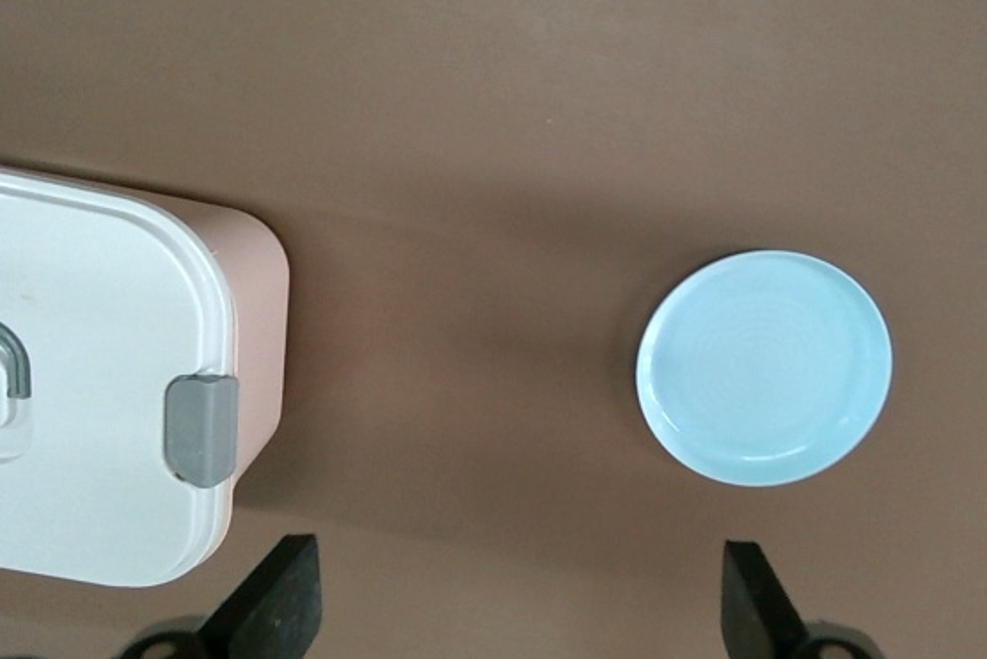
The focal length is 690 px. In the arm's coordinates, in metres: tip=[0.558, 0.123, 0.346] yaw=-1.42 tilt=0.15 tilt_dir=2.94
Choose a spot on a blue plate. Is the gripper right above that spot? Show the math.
Blue plate: at (765, 366)
Where the gripper would land: (578, 264)
Gap right in the image ≈ 0.142 m
Gap up in the image ≈ -0.078 m
Image right, in the arm's axes = (cos(yaw), sin(yaw)) = (cos(-1.42), sin(-1.42)) = (0.150, -0.989)
Image up, in the arm's axes = (-sin(yaw), cos(yaw)) = (0.989, 0.150)
Move = gap right · image right + gap up · image up = 0.142 · (0.150, -0.989) + (-0.078) · (0.989, 0.150) = (-0.056, -0.152) m
Goal = tip + move = (0.558, 0.123) + (-0.056, -0.152) = (0.502, -0.029) m
Length of the move = √((-0.056)² + (-0.152)²) = 0.162 m
Lined up (within 0.02 m)? 0.162 ≥ 0.02, so no
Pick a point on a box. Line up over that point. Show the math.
Box: at (126, 395)
Where the gripper would land: (578, 264)
Gap right in the image ≈ -0.242 m
Gap up in the image ≈ -0.041 m
Image right, in the arm's axes = (cos(yaw), sin(yaw)) = (cos(-1.42), sin(-1.42)) = (0.150, -0.989)
Image up, in the arm's axes = (-sin(yaw), cos(yaw)) = (0.989, 0.150)
Move = gap right · image right + gap up · image up = -0.242 · (0.150, -0.989) + (-0.041) · (0.989, 0.150) = (-0.077, 0.233) m
Goal = tip + move = (0.558, 0.123) + (-0.077, 0.233) = (0.481, 0.356) m
Length of the move = √((-0.077)² + 0.233²) = 0.245 m
Lined up to begin with (within 0.02 m)? 0.245 ≥ 0.02, so no
